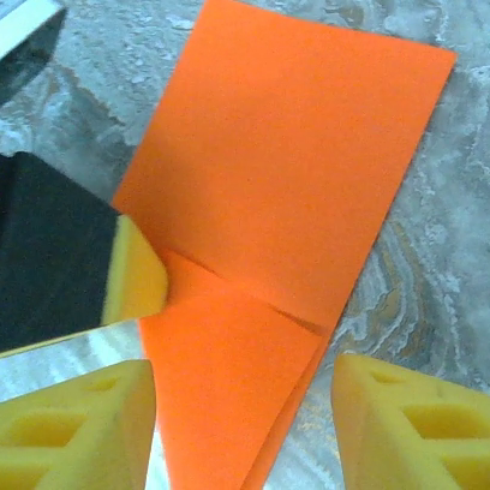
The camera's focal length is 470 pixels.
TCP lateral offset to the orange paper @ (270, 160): 0.4 inches to the right.
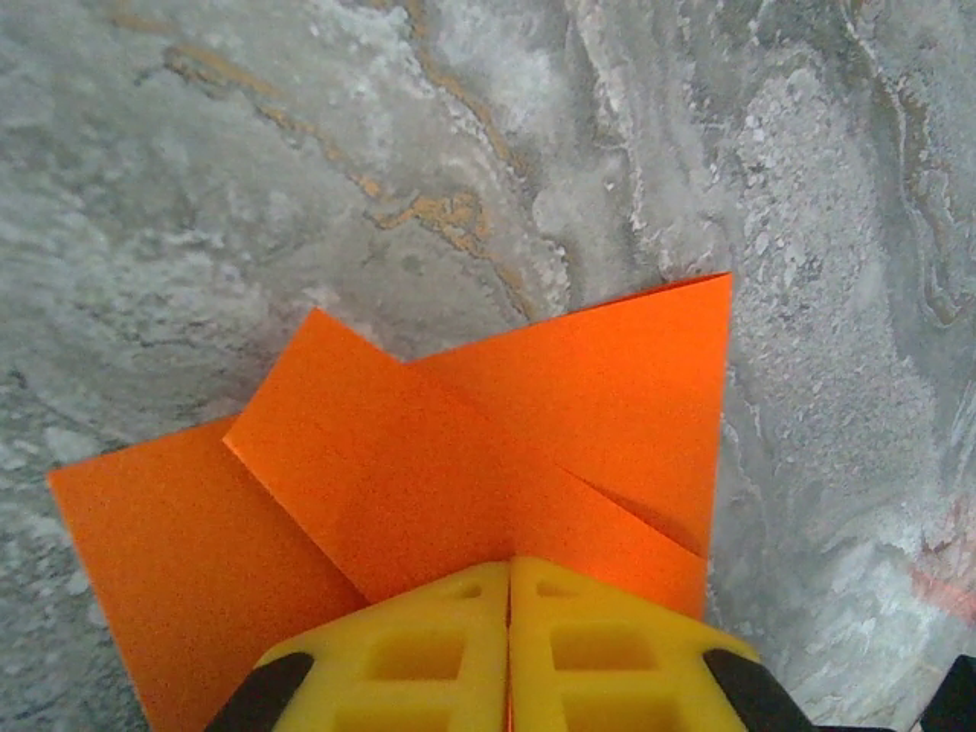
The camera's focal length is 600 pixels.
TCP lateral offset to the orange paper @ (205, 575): 1.3 inches to the left.
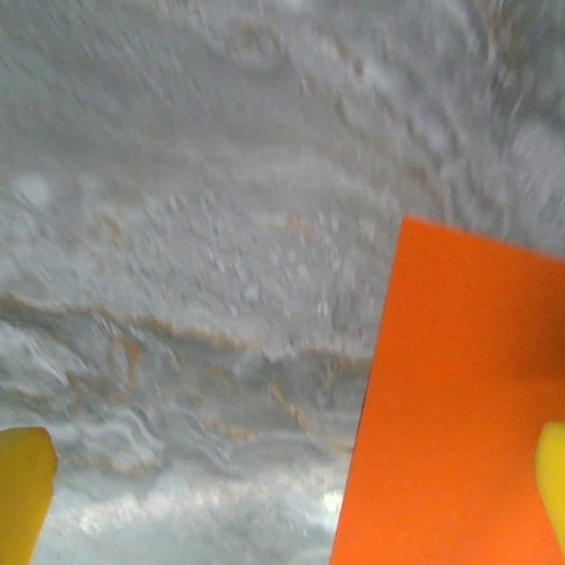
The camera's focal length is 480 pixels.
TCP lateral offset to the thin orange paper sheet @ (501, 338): 4.1 inches to the right.
